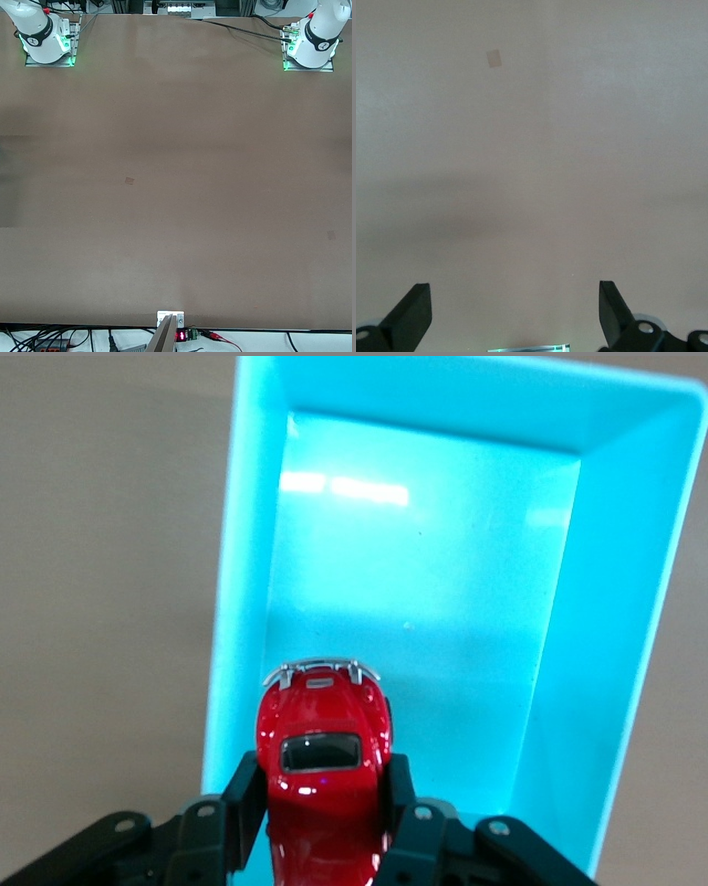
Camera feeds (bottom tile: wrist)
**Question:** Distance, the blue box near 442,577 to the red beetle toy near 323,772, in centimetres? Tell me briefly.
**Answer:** About 22.8 cm apart.

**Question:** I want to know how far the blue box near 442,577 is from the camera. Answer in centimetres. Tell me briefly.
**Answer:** 32.7 cm, roughly.

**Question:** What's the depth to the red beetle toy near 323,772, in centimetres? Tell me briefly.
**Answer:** Depth: 12.6 cm.

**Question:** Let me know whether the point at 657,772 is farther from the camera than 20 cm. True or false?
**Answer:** True.

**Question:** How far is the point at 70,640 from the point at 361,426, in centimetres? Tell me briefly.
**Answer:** ~27.0 cm

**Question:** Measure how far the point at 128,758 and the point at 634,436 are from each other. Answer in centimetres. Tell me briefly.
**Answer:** Approximately 42.7 cm.

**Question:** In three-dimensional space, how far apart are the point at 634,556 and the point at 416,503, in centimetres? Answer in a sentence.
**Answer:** It's about 14.6 cm.

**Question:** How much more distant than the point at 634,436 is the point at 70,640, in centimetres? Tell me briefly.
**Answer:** 5.8 cm farther.

